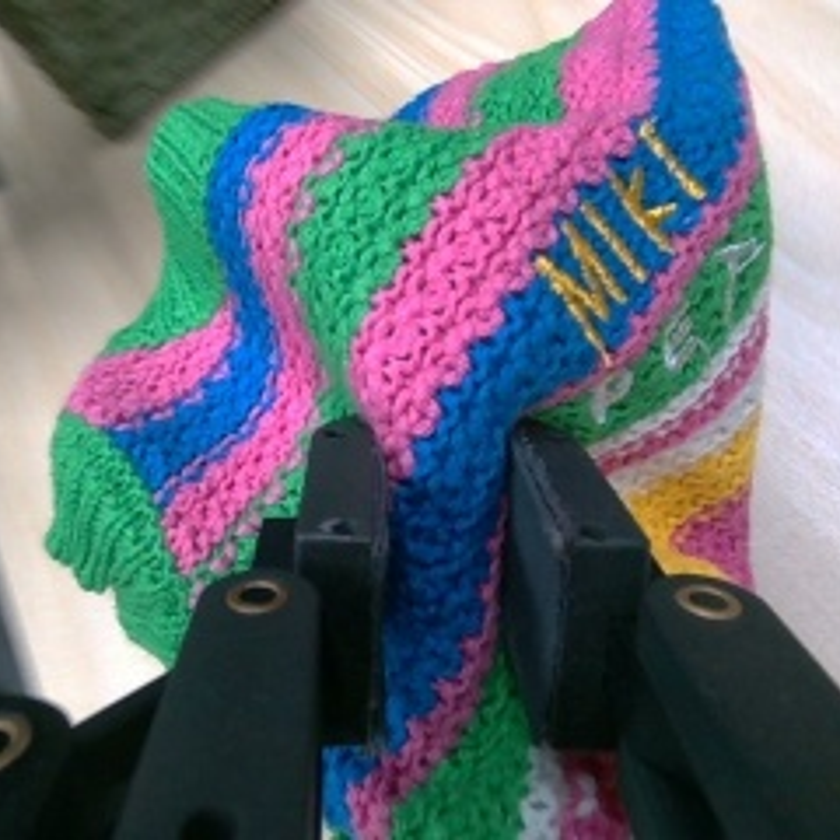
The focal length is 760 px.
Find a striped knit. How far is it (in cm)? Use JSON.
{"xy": [460, 267], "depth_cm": 8.7}
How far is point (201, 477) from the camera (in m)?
0.122
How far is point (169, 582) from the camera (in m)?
0.120
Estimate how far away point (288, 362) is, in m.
0.119
